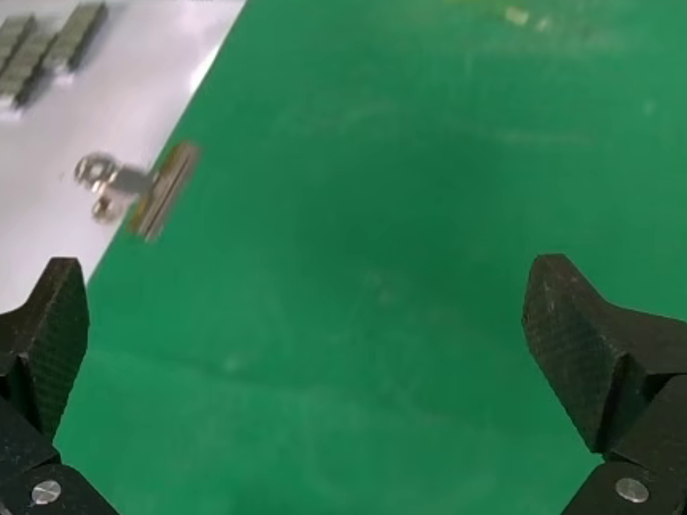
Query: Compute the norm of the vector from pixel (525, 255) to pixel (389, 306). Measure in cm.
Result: 7.4
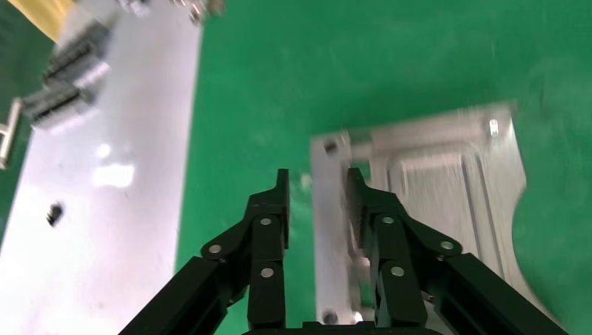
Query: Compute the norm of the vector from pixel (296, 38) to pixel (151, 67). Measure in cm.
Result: 31.0
